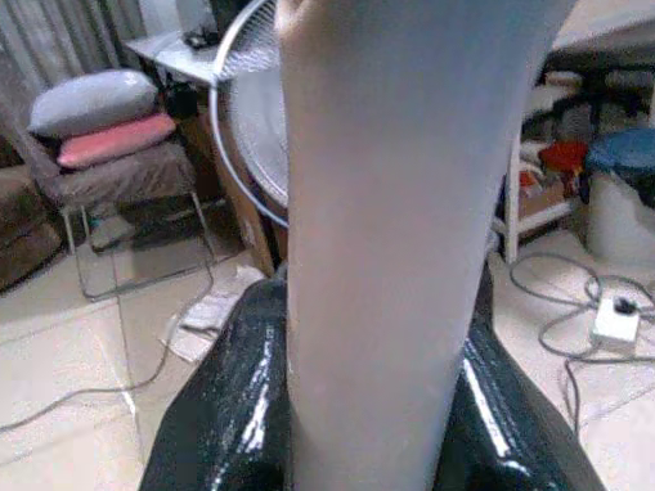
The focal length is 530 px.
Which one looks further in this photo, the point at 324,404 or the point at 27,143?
the point at 27,143

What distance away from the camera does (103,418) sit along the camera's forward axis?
110.1cm

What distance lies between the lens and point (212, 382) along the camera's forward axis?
2.44 inches

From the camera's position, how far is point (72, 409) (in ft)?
3.732

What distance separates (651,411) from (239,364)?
108.7 centimetres

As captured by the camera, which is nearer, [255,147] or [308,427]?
[308,427]

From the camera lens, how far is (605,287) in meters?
1.226

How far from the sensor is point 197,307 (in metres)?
1.298

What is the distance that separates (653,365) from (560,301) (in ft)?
0.777

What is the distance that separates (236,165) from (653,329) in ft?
2.976

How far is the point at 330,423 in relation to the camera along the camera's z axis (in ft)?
0.196

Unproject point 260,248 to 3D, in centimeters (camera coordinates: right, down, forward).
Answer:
(-16.0, 0.9, 124.4)

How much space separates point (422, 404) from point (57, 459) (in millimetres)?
1191

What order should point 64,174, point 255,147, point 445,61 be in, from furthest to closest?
point 64,174 > point 255,147 > point 445,61

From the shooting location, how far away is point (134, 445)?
1.027m

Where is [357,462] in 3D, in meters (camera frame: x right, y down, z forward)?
(0.003, 0.026, 0.061)

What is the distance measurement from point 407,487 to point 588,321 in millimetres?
1213

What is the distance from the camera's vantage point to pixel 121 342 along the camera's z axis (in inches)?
51.85

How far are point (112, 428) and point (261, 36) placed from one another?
2.744 ft

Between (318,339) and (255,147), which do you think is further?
(255,147)

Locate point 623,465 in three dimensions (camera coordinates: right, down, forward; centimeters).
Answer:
(48.3, 36.1, 86.1)

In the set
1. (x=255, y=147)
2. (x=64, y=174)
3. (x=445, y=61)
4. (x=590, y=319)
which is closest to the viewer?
(x=445, y=61)

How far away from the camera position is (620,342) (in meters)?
1.049
